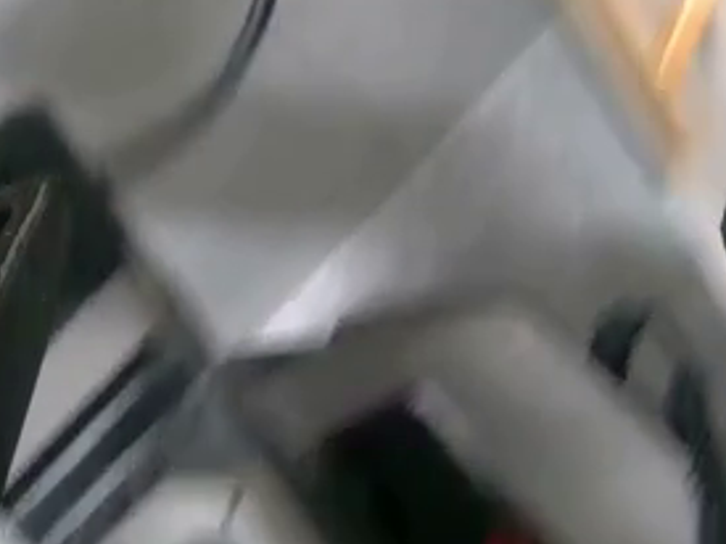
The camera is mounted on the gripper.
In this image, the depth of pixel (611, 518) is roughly 54.3 centimeters.
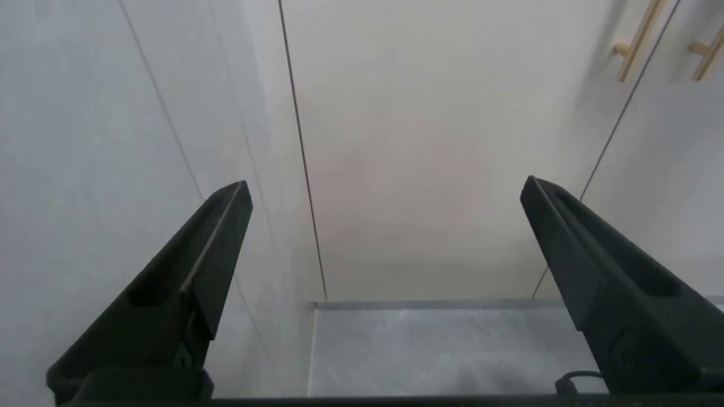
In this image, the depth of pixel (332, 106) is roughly 46.5 centimeters.
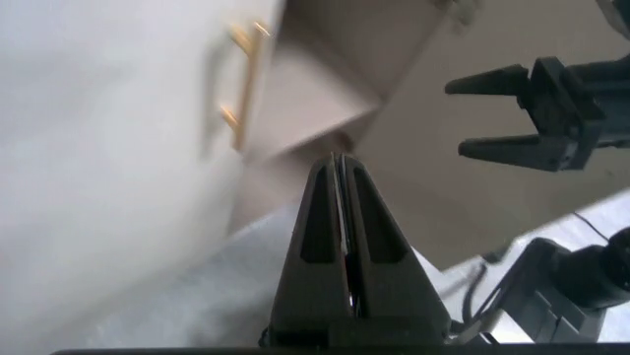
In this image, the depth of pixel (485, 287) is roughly 108.0 centimeters.
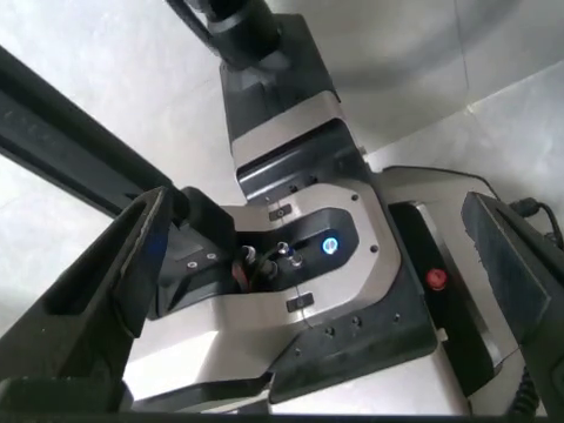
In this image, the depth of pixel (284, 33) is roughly 54.4 centimeters.
